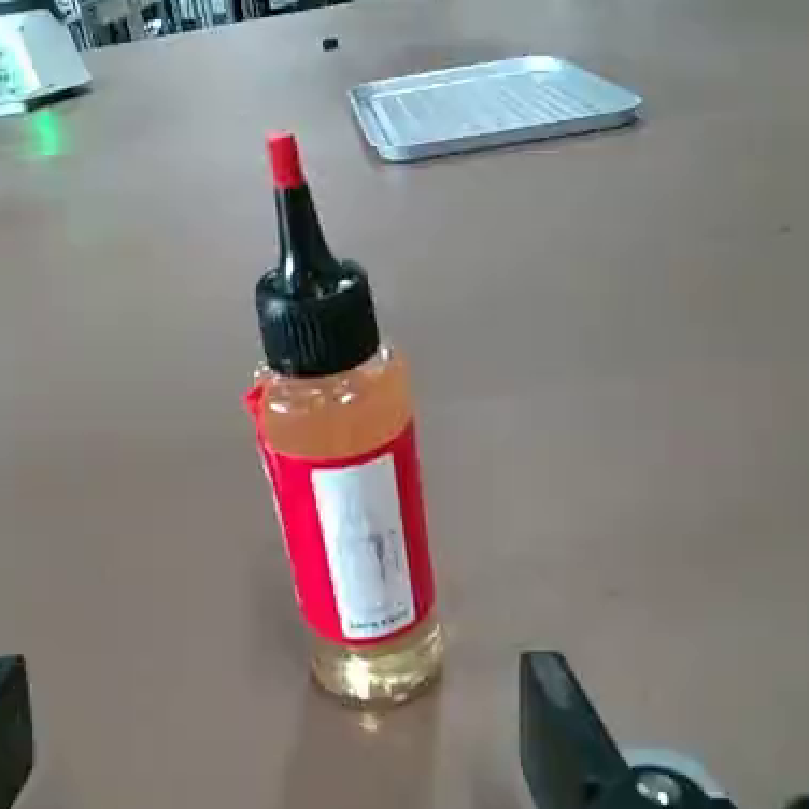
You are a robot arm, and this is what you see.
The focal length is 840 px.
Q: Say the depth of the oil near 347,502. In centimetres, please. No need to be exact. Say it as you would aloud.
A: sixteen centimetres
Q: hand lined up w/ the oil near 347,502 to within 5 centimetres? Return a boolean.
A: true
